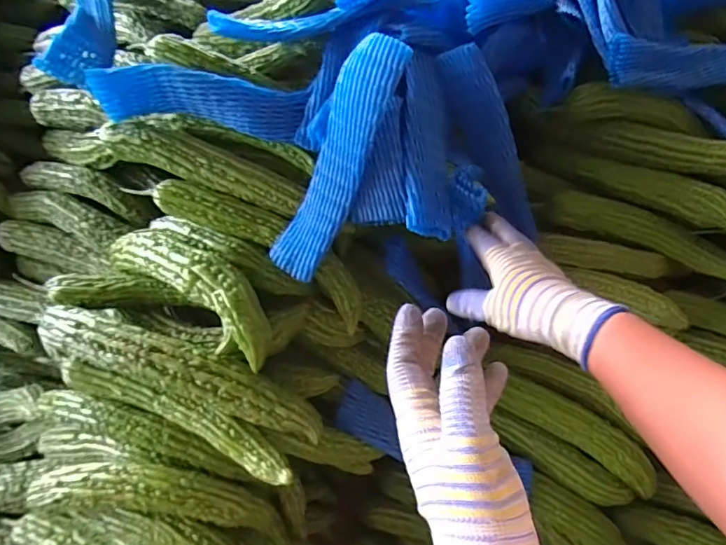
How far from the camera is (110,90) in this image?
0.486m

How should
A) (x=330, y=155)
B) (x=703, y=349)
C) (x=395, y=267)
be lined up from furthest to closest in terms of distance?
1. (x=703, y=349)
2. (x=395, y=267)
3. (x=330, y=155)

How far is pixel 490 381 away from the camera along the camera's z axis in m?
0.310

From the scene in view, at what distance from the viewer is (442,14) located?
0.521m

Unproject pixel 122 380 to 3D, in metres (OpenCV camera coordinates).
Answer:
(-0.244, 0.111, 0.494)

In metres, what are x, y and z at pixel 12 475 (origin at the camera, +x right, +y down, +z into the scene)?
(-0.478, 0.278, 0.671)

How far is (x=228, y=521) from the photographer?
0.471 metres

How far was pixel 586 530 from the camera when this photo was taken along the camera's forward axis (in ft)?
1.684

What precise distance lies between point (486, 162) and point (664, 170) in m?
0.223

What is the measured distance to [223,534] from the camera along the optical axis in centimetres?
46.8

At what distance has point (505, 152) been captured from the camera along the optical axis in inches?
20.17

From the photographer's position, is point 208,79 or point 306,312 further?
point 306,312

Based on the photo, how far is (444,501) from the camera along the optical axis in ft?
0.729

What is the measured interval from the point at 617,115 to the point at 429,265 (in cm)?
29.3

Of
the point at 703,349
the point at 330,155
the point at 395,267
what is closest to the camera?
the point at 330,155

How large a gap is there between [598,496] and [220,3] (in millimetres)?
756

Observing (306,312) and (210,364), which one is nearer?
(210,364)

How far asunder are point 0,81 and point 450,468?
0.885 meters

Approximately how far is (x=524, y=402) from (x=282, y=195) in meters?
0.370

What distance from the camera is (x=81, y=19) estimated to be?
0.552 metres

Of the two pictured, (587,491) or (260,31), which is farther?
(587,491)

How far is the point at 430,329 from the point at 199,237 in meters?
0.307

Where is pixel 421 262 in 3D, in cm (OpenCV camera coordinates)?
(8.1, -1.4, 63.3)
